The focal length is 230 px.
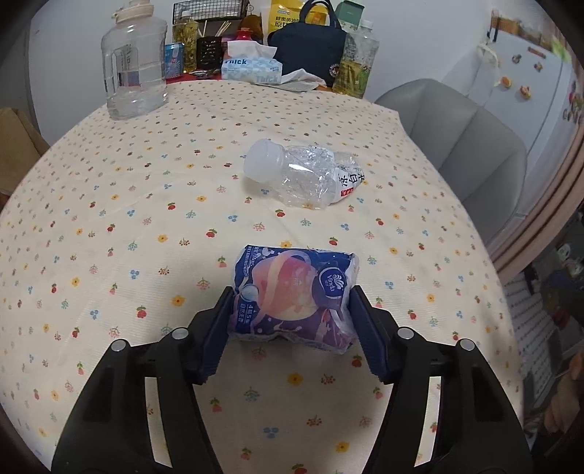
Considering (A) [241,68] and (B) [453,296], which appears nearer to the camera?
(B) [453,296]

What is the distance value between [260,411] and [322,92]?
1.760 ft

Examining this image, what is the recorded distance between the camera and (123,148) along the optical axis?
0.206 meters

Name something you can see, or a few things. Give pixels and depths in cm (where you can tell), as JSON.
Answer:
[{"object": "crushed clear plastic bottle", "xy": [303, 175]}, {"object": "tissue box", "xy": [251, 68], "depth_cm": 39.1}, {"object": "large clear water jug", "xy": [133, 66]}, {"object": "dark bag", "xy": [310, 47], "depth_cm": 44.0}, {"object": "flowered tablecloth", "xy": [109, 226], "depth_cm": 13.6}]

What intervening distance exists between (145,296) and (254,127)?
23.3cm

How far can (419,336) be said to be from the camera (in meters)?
0.070

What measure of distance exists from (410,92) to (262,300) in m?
0.662

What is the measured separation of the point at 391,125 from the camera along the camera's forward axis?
1.324 ft

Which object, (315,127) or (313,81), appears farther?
(313,81)

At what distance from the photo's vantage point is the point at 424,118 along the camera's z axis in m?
0.481

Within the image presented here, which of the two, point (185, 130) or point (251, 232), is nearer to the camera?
point (251, 232)

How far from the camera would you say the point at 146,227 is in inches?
5.65

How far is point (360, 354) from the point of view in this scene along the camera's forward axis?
0.114 meters

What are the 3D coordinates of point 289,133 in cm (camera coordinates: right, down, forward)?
(-0.2, -12.7, 26.7)

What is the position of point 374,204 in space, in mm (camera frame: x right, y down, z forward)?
(80, -28, 205)

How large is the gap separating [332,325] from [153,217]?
0.147 meters

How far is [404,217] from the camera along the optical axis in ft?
0.662

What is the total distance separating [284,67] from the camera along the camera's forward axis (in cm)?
47.6
